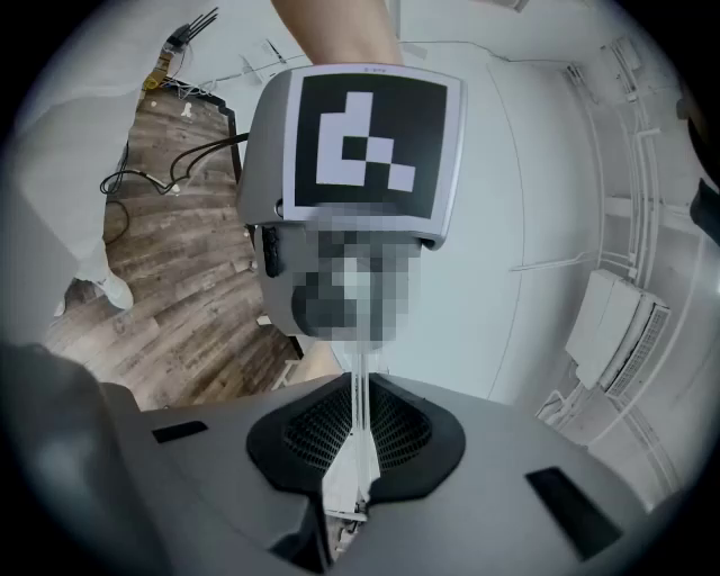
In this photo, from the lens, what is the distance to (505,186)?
845mm

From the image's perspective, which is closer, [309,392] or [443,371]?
[309,392]

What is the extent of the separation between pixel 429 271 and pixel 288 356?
1455 mm

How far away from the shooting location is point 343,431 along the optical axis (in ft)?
0.244

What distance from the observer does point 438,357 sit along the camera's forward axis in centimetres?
140.8

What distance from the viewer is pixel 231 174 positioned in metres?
1.010

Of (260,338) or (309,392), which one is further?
(260,338)

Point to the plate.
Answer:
(360, 406)

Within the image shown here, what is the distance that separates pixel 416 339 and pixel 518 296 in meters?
0.931

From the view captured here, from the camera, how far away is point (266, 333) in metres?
1.299

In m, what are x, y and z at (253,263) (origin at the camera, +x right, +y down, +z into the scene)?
(-0.897, -0.224, 1.264)

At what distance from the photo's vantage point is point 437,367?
1459 mm

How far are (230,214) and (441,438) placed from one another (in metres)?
1.553

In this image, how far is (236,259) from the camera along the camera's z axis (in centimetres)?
109.4

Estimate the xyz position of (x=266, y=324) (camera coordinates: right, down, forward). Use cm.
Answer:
(-78.7, 27.6, 127.7)

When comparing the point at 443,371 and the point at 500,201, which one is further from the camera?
the point at 443,371

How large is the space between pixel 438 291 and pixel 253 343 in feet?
4.713

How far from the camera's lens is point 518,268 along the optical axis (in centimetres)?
103.5
